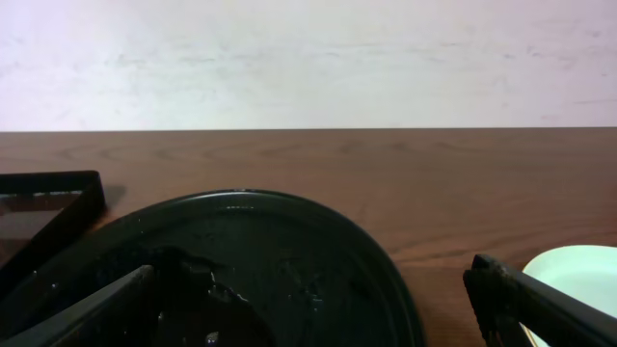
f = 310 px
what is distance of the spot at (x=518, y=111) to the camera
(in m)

The camera is 0.572 m from the spot at (x=518, y=111).

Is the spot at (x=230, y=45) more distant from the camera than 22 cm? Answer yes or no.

Yes

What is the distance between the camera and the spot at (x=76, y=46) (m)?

That's 0.569 m.

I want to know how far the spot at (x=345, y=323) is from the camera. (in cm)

Roughly 25.1 cm.

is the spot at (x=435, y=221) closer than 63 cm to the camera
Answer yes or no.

Yes

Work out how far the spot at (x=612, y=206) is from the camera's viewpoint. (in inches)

About 14.9 in.

